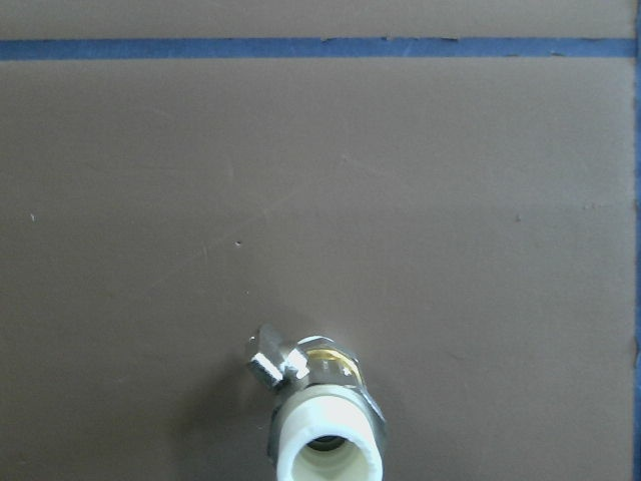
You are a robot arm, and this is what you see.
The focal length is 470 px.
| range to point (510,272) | 244 mm |
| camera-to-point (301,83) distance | 234 mm |
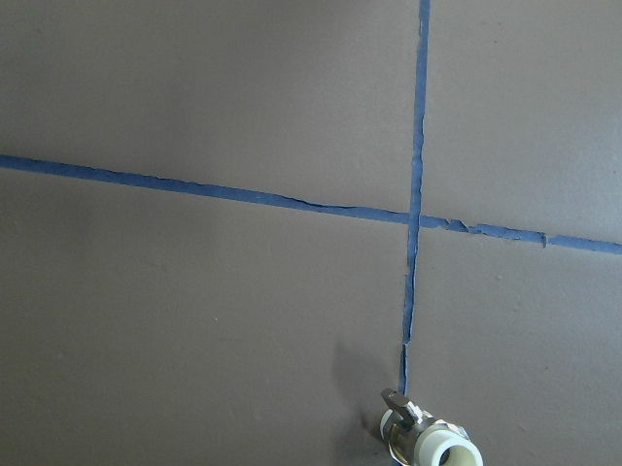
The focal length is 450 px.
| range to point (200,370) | 341 mm |
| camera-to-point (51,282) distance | 333 mm |
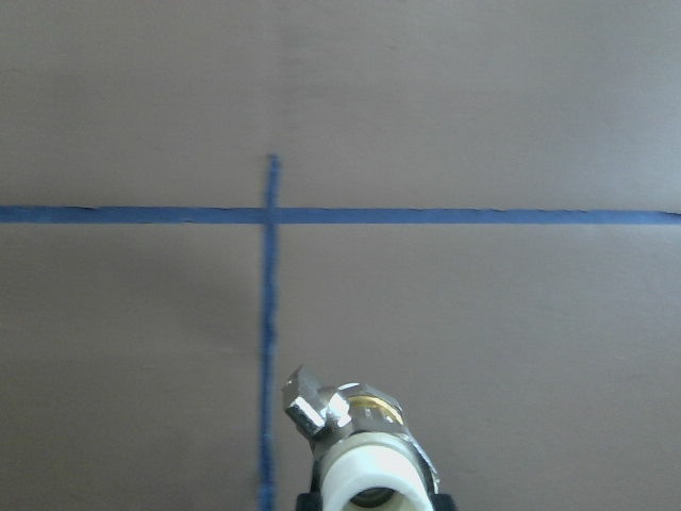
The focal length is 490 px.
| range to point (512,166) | 338 mm |
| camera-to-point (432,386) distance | 321 mm |
